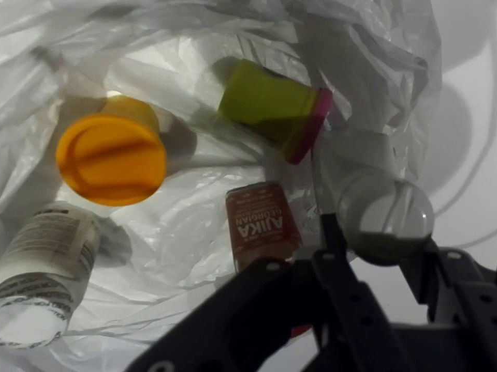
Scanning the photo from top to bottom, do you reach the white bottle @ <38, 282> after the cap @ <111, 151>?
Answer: yes
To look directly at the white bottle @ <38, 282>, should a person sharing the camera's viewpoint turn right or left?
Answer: left
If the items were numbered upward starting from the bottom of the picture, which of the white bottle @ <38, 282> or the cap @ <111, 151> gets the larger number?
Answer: the cap
